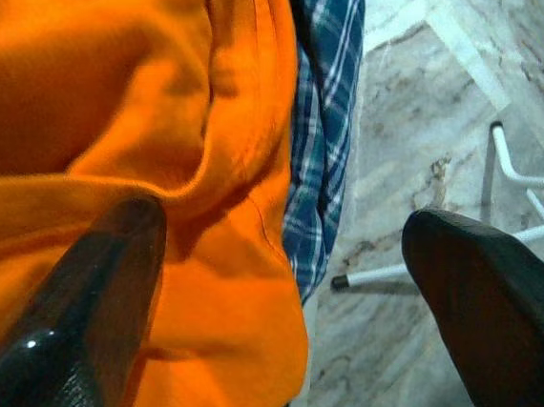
measured depth of the spot at pixel (294, 54): 114mm.
Distance (the spot at pixel (294, 54), the spot at pixel (533, 335)): 90mm.
farther of the spot at pixel (386, 100) and the spot at pixel (115, 9): The spot at pixel (386, 100).
the spot at pixel (67, 315) depth value: 57mm.
nearest pick (the spot at pixel (81, 5), the spot at pixel (533, 335)): The spot at pixel (533, 335).
the spot at pixel (386, 100) → the spot at pixel (67, 315) length: 898mm.
